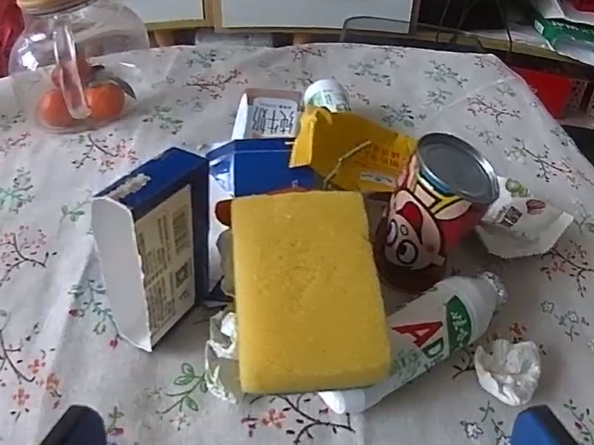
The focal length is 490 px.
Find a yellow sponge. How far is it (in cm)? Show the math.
Pixel: (305, 275)
Edge pixels: (235, 297), (378, 286)
Size in pixels = √((378 − 235)² + (297 − 286)²) = 143 px
True size ≈ 5.8 cm
Distance from the camera = focal length × true size ÷ size in pixels = 490 × 5.8 ÷ 143 = 19.9 cm
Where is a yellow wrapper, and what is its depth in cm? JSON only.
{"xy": [357, 155], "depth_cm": 31.1}
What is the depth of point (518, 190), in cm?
31.7
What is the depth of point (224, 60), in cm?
46.3
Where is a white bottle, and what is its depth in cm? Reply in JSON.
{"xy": [449, 318], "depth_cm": 23.2}
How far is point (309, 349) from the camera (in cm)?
18.1
